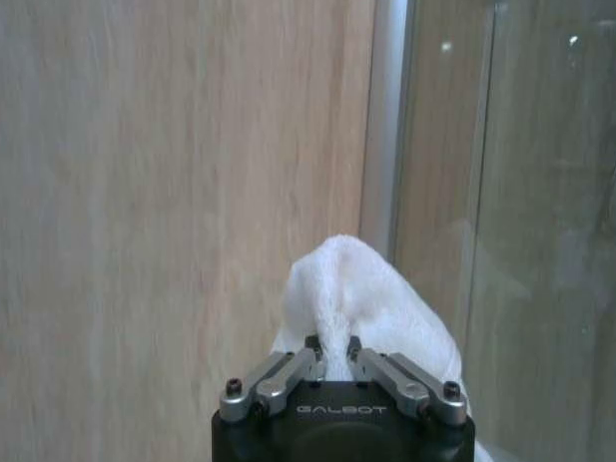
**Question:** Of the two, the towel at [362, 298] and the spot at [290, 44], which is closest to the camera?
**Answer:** The towel at [362, 298]

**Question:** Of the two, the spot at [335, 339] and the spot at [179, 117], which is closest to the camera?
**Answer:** The spot at [335, 339]

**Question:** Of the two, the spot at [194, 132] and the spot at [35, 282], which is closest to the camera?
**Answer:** The spot at [35, 282]

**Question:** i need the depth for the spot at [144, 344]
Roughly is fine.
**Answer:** ~225 millimeters

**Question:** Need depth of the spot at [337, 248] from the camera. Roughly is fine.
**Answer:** ~220 millimeters

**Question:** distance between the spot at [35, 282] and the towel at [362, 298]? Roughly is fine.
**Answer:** ~185 millimeters

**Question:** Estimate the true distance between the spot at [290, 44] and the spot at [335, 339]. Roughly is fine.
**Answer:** ~210 millimeters

